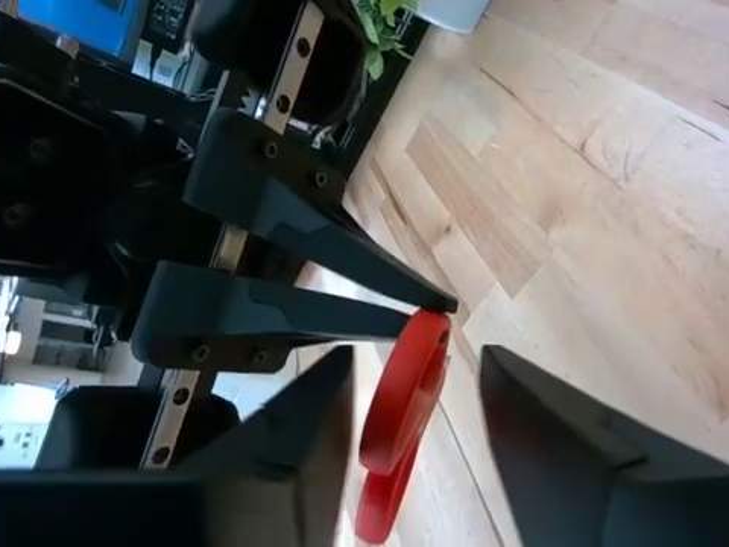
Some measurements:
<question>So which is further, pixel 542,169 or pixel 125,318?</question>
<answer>Pixel 542,169</answer>
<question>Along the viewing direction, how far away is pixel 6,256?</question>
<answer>Approximately 12.4 cm</answer>
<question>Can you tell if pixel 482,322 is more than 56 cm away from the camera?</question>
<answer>Nope</answer>
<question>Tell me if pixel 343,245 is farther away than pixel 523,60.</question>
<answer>Nope</answer>
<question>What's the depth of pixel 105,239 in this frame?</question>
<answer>Approximately 14.2 cm</answer>
